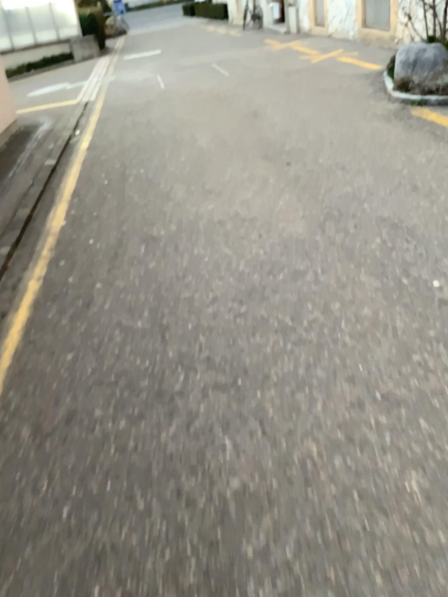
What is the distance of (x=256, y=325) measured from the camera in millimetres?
2430

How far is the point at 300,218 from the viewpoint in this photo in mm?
3440

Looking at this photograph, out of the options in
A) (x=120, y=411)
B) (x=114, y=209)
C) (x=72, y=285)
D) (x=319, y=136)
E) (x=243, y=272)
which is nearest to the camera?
(x=120, y=411)

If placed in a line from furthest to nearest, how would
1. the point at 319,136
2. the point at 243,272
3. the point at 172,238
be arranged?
1. the point at 319,136
2. the point at 172,238
3. the point at 243,272

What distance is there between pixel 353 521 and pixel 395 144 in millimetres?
3571

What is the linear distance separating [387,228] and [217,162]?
6.72 feet

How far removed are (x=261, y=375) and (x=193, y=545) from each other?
0.75 metres

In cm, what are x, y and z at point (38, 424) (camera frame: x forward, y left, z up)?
(209, 69, -47)

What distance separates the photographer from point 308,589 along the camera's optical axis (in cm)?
134

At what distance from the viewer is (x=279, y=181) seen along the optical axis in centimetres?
410

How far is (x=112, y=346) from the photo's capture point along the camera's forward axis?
2.47 meters

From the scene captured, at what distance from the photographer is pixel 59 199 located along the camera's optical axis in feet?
15.0

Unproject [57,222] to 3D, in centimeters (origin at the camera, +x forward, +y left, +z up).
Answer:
(409, 121, 55)

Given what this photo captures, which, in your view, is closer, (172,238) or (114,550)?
(114,550)

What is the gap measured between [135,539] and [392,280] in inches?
64.3

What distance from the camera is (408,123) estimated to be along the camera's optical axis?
489 cm

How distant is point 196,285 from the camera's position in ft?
9.34

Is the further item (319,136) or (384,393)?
(319,136)

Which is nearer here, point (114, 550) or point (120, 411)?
point (114, 550)

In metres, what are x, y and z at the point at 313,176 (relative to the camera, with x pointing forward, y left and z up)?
(4.08, -0.65, 0.88)

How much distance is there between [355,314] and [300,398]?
579 millimetres

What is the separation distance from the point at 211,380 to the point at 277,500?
64 centimetres

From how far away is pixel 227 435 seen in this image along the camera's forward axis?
6.12 feet
